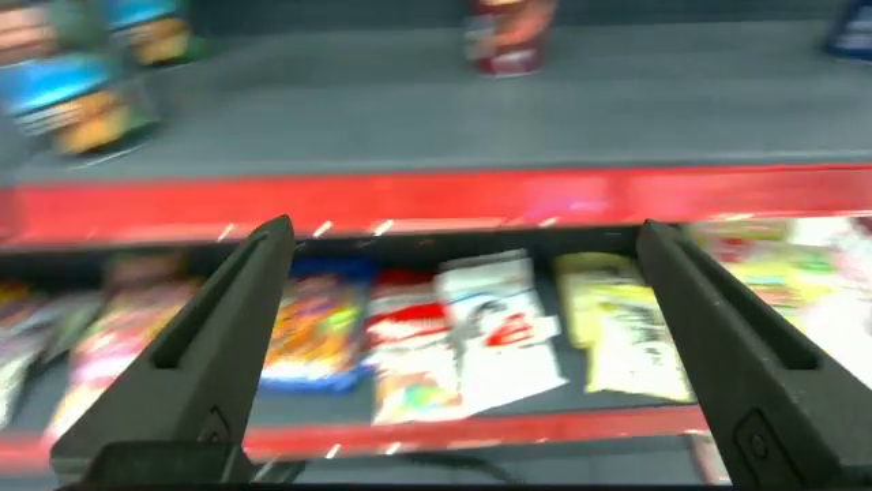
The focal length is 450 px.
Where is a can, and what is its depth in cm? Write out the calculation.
Location: (510, 22)
Edges: (468, 38), (544, 38)
Size in pixels = 544 - 468 = 76 px
Real size: about 7.3 cm
Depth = focal length * real size / size in pixels = 450 * 7.3 / 76 = 43.2 cm
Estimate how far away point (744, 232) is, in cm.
59.3
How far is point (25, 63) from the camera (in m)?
0.285
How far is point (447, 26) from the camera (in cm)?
53.4
